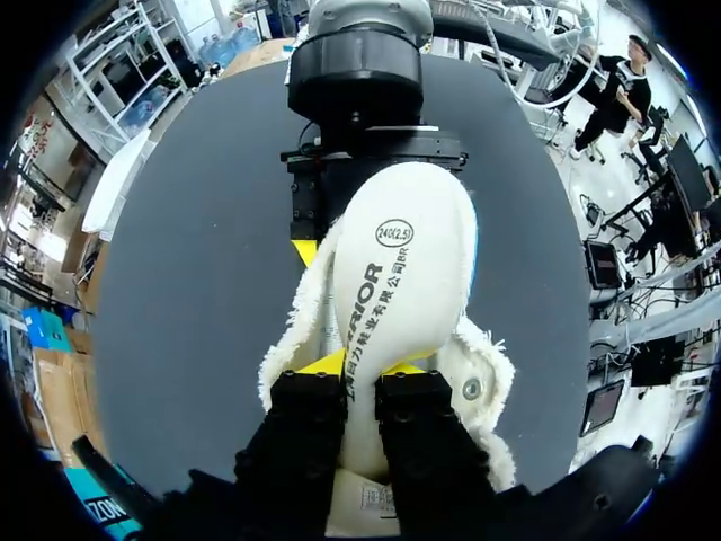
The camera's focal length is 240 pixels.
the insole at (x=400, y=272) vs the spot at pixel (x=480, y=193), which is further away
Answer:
The spot at pixel (x=480, y=193)
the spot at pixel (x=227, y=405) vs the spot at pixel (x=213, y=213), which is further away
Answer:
The spot at pixel (x=213, y=213)
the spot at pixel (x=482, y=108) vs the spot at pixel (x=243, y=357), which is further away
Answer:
The spot at pixel (x=482, y=108)
